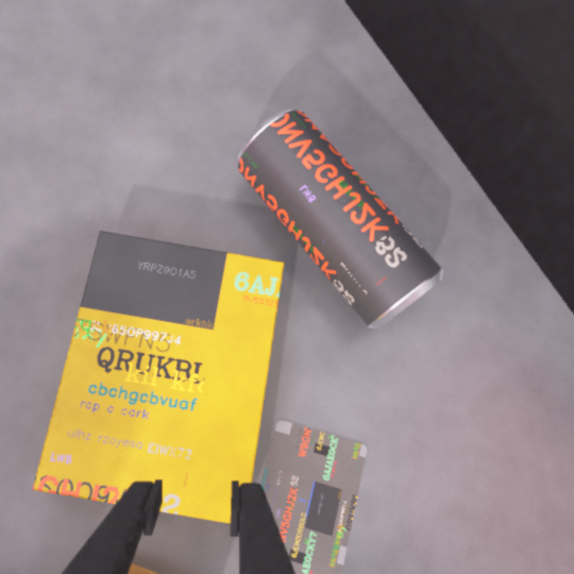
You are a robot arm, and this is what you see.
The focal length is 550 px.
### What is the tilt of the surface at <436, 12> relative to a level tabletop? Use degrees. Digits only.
90

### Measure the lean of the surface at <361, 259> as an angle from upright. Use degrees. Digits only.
56

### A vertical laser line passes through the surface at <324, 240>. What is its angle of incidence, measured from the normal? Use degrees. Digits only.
55

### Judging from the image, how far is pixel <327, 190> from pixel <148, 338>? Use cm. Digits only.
12.9

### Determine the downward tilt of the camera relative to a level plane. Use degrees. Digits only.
71

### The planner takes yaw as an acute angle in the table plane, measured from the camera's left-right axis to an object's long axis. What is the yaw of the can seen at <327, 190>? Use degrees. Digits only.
51

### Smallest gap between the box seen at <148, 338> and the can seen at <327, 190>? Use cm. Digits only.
1.7

